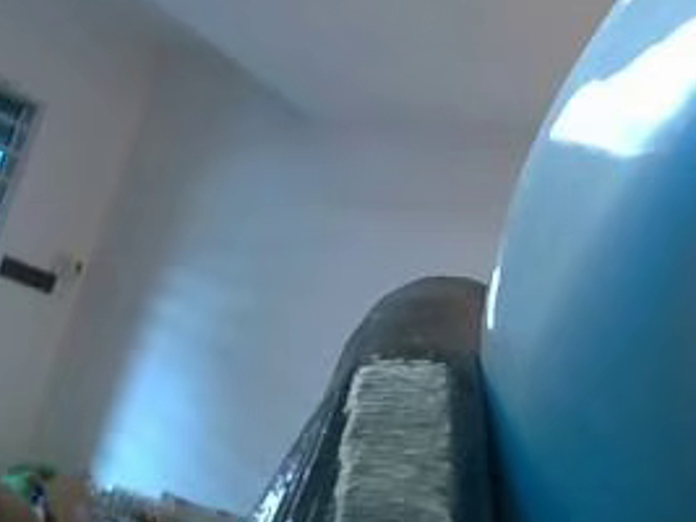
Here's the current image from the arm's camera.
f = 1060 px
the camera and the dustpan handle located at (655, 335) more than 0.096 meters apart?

No.

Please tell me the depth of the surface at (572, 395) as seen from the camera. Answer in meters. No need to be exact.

0.07 meters.

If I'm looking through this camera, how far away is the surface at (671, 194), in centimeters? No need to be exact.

6 centimeters.

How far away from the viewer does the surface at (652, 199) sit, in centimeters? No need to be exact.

6 centimeters.

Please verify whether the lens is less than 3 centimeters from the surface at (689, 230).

No.

